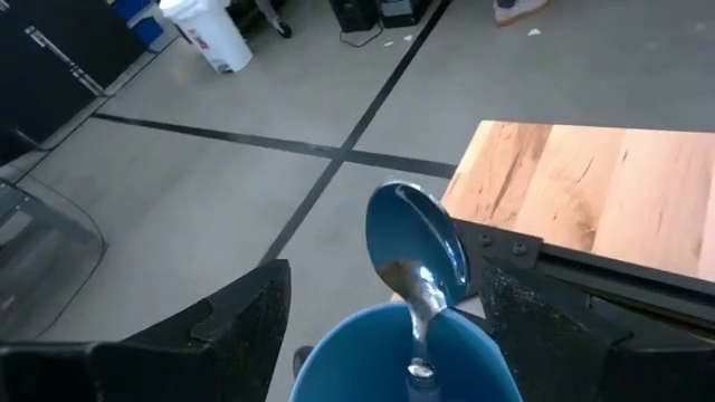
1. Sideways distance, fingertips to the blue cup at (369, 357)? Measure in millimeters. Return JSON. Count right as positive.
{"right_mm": -5}
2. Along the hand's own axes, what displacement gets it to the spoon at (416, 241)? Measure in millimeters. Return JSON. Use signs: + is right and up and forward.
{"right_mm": 10, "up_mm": 2, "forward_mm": 12}
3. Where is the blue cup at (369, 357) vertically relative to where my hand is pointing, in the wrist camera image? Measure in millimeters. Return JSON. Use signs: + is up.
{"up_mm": -52}
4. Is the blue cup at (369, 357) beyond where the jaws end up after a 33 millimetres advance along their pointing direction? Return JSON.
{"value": false}
